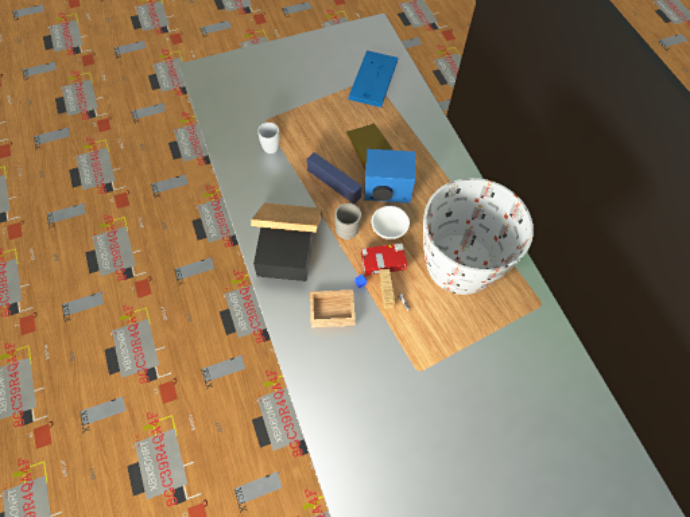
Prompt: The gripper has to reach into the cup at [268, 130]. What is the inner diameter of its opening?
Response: 4.2 cm.

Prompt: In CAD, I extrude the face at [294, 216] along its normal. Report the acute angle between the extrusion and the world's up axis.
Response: 41 deg.

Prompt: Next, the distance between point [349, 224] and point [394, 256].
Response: 11.1 cm.

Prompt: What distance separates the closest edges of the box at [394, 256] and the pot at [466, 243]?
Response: 3.7 cm.

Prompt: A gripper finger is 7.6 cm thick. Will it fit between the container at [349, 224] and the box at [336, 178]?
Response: Nope.

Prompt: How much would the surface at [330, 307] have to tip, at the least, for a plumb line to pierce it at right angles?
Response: 0 deg.

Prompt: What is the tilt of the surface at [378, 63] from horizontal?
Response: 1 deg.

